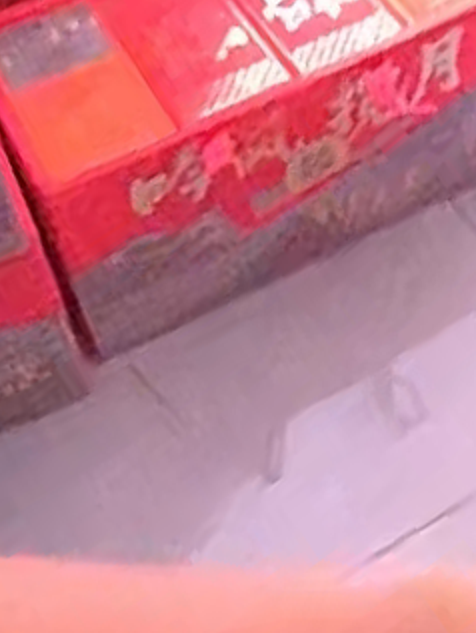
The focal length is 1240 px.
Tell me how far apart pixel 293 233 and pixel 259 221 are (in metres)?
0.105

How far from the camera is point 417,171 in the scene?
3.416 ft

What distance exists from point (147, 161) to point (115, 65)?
13.4 cm

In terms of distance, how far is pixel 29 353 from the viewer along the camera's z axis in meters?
0.901

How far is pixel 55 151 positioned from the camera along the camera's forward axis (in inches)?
38.99

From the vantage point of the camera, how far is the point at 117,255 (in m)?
0.935

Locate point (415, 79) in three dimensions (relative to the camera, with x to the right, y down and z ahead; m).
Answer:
(0.135, -0.180, 0.932)

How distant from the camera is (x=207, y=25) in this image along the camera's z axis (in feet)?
3.152

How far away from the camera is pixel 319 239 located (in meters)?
1.066

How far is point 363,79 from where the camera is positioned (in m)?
0.903

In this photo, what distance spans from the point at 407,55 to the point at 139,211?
23.0 centimetres

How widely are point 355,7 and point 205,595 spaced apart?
2.420 feet

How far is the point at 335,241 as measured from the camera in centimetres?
107.4

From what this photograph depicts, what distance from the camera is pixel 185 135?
0.880 metres

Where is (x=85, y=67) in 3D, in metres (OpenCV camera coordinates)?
(-0.121, -0.197, 0.981)

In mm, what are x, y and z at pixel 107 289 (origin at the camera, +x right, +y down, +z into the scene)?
(-102, -22, 983)
